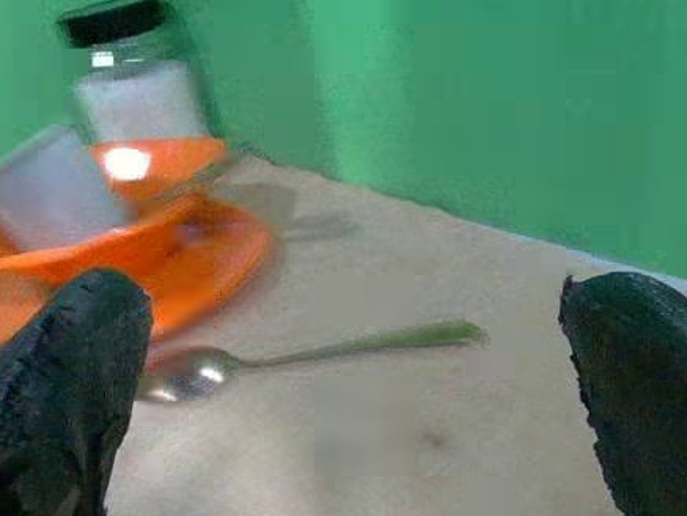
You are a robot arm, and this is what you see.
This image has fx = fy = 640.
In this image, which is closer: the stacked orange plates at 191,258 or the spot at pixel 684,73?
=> the spot at pixel 684,73
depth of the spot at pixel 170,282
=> approx. 41.6 centimetres
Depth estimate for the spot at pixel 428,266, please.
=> approx. 39.3 centimetres
